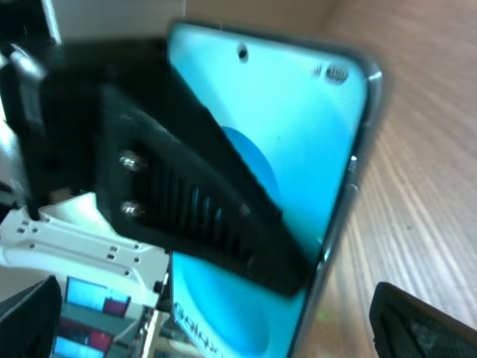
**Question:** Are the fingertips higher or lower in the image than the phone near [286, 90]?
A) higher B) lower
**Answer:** B) lower

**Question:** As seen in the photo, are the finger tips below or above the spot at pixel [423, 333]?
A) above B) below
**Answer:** A) above

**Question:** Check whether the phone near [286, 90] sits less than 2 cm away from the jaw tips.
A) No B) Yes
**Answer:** A) No

